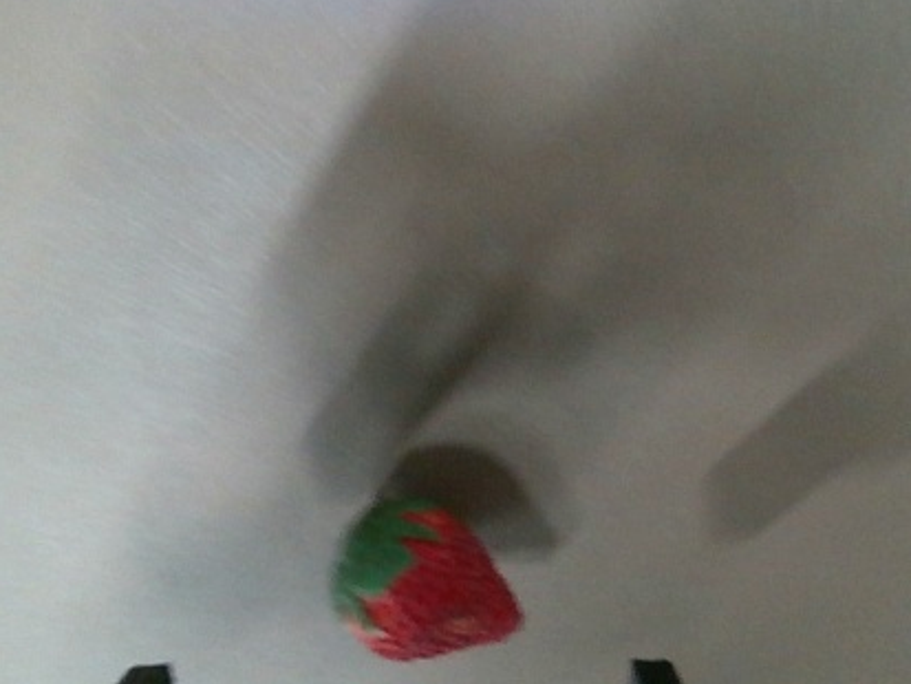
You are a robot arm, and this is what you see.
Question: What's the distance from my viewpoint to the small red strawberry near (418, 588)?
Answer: about 16.9 centimetres

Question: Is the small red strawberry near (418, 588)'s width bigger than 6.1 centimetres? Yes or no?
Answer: no

